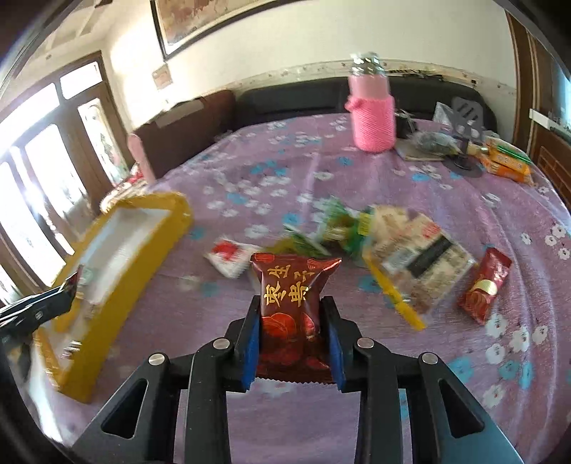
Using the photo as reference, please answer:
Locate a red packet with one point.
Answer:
(485, 285)

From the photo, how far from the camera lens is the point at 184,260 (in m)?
0.240

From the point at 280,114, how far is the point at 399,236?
1.527m

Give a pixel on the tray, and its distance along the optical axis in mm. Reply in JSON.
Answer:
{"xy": [171, 228], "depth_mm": 255}

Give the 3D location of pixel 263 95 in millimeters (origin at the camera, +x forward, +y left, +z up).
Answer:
(1351, 210, 1113)

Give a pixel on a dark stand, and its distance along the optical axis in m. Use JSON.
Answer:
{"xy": [463, 142], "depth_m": 0.261}

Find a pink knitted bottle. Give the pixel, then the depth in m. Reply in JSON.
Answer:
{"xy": [373, 110], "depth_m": 0.295}

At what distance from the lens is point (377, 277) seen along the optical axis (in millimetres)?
156

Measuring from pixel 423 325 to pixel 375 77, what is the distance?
1.162 ft

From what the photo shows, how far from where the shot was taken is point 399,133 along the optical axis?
14.41 inches

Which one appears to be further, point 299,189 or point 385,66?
point 385,66

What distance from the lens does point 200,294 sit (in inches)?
7.91

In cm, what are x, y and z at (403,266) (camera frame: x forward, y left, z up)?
(14.9, -8.4, -1.6)

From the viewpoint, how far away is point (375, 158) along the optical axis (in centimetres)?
32.7

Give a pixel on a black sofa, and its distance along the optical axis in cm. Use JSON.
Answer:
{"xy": [292, 100], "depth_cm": 129.2}

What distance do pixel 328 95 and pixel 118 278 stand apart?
1.492 m

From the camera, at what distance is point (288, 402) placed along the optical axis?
0.119 m

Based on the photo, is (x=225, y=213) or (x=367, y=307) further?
(x=225, y=213)

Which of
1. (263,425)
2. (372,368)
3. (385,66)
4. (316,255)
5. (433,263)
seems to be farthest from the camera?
(385,66)

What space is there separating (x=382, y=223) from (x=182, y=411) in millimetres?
247

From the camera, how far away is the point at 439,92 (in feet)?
2.859

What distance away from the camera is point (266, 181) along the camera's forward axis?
1.082 feet
